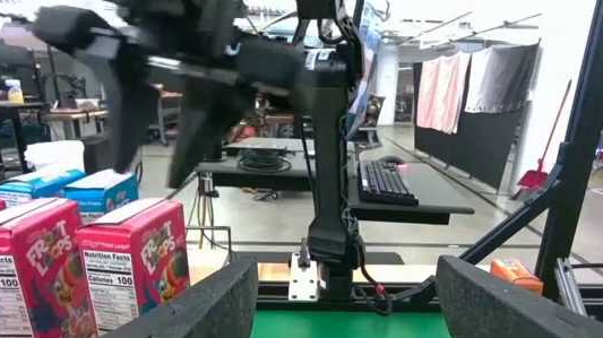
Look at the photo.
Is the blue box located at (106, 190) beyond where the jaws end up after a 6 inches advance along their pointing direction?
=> Yep.
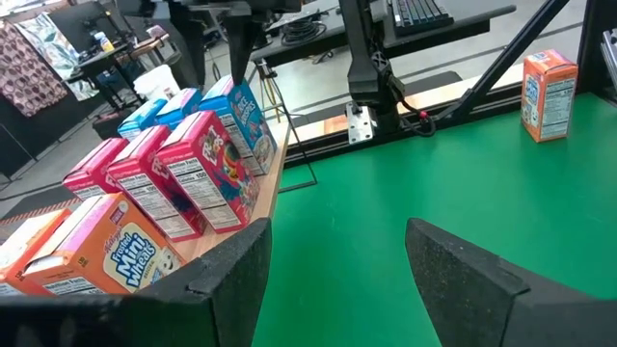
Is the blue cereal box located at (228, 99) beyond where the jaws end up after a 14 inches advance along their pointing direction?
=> Nope.
